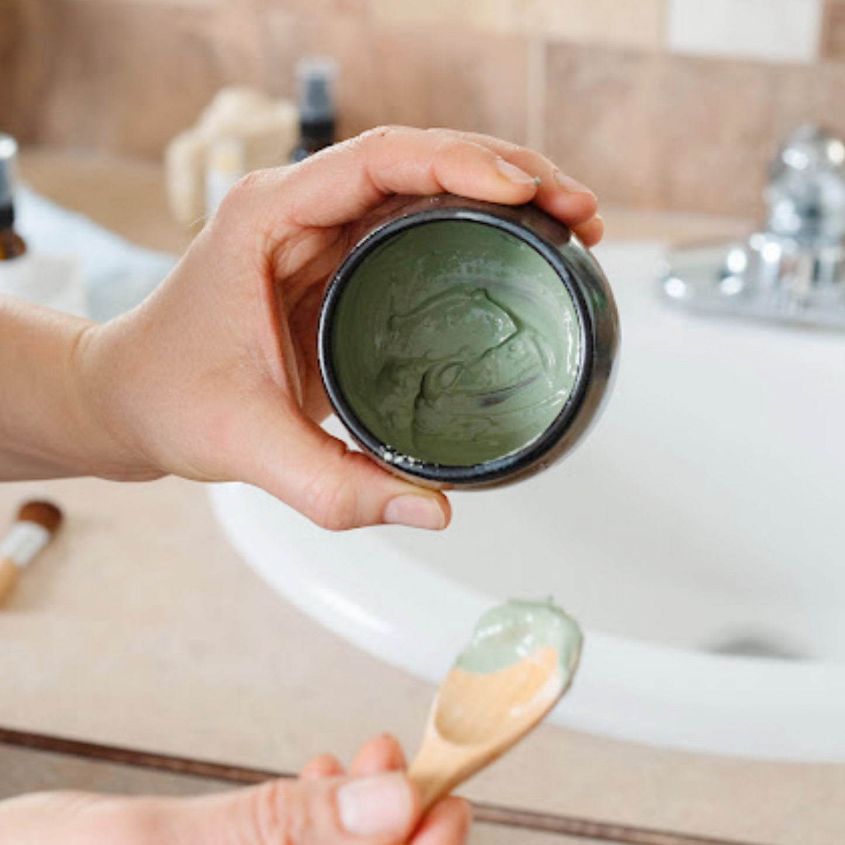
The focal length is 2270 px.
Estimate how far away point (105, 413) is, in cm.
74.2
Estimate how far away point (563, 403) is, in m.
0.66
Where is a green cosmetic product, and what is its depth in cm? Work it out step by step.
Position in the image: (466, 342)
Edges: (322, 372), (613, 309)
Span in the image = √((613 - 322)² + (372 - 309)²) = 298 px
Real span ≈ 8.8 cm
Depth = focal length × real span / span in the image = 2270 × 8.8 / 298 = 67.0 cm
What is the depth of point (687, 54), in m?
1.01
